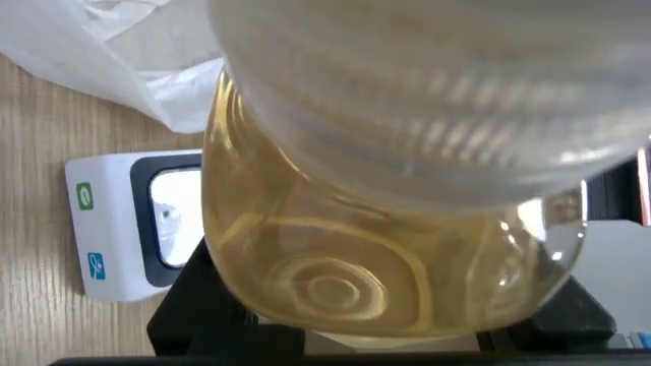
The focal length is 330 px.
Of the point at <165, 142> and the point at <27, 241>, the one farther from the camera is the point at <165, 142>.
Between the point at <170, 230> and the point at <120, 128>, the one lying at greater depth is the point at <120, 128>.
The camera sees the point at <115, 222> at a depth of 197 millimetres.
